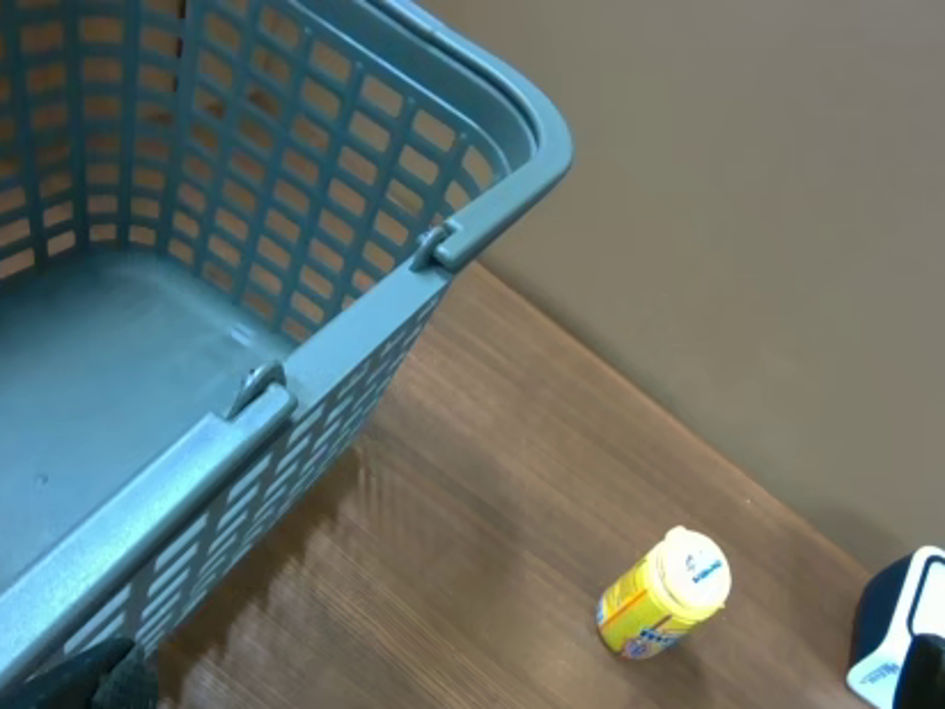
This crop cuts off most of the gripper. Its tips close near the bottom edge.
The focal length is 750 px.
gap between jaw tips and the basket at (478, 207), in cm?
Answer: 23.1
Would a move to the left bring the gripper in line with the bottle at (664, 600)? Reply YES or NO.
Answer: NO
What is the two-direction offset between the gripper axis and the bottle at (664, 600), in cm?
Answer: 8.8 to the right, 24.4 down
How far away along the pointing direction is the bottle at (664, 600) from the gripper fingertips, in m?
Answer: 0.304
